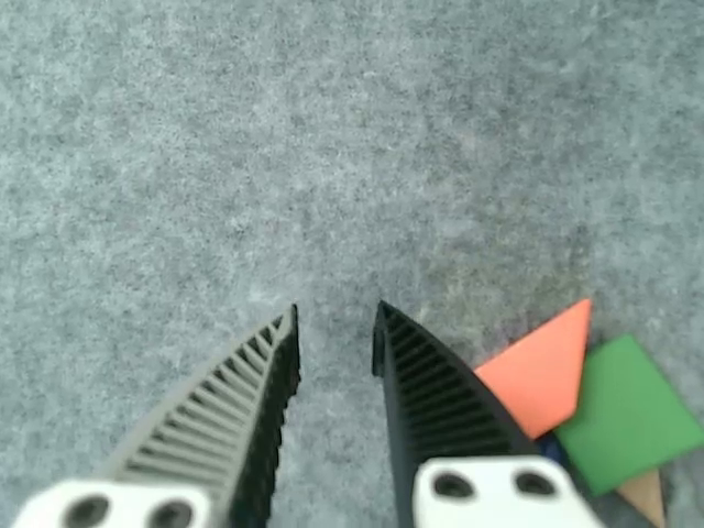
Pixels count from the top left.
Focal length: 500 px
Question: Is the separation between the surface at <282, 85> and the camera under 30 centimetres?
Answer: yes

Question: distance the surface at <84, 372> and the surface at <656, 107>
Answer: Close to 21.2 centimetres.

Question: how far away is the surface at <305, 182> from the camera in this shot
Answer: 16.8 centimetres from the camera.

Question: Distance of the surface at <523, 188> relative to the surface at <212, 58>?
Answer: Straight line: 11.6 centimetres.

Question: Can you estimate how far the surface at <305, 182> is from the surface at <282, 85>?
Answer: Looks like 3.6 centimetres.

